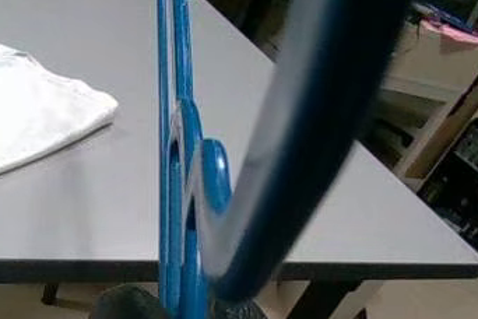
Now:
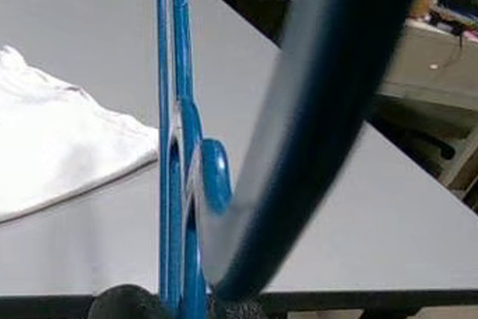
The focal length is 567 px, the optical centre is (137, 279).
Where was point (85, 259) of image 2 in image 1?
[34, 223]
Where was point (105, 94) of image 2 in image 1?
[62, 64]
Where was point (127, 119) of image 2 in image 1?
[79, 84]
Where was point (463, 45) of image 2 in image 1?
[420, 34]
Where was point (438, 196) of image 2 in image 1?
[385, 175]
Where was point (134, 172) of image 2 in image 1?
[89, 137]
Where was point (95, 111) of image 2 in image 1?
[46, 76]
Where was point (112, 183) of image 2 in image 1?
[69, 148]
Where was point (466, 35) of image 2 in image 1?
[423, 24]
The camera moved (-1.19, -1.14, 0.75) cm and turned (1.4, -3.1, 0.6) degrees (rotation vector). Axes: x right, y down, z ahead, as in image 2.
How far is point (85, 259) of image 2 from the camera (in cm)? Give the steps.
Same point in image 1: (34, 223)
Lens distortion: small
With the camera's turn undone = (34, 223) rotated by (-1.4, 3.1, -0.6) degrees = (65, 238)
Parallax in y = 238 - 259 = -21 px
Pixels from centre = 238 - 279 = -41 px
Depth = (focal length · move down - pixels from centre · move ahead) / parallax = (567 · (-1.14) - (-41) · 0.75) / (-21) = (-646.38 - (-30.75)) / (-21) = -615.63 / (-21) = 29.3 cm
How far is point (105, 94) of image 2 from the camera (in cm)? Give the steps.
Same point in image 1: (62, 64)
Lens distortion: small
With the camera's turn undone = (62, 64) rotated by (-1.4, 3.1, -0.6) degrees = (91, 82)
Parallax in x = 91 - 105 = -14 px
Pixels from centre = 91 - 137 = -46 px
Depth = (focal length · move right - pixels from centre · move ahead) / parallax = (567 · (-1.19) - (-46) · 0.75) / (-14) = (-674.73 - (-34.5)) / (-14) = -640.23 / (-14) = 45.7 cm
